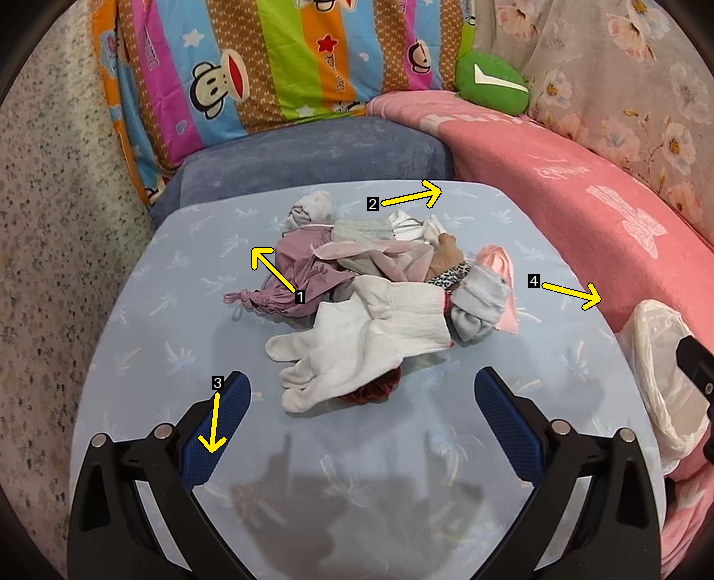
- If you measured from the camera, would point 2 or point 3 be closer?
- point 3
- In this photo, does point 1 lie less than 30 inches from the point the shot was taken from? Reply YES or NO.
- YES
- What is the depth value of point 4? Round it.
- 15 inches
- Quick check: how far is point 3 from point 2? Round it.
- 18 inches
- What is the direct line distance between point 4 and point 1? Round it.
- 24 inches
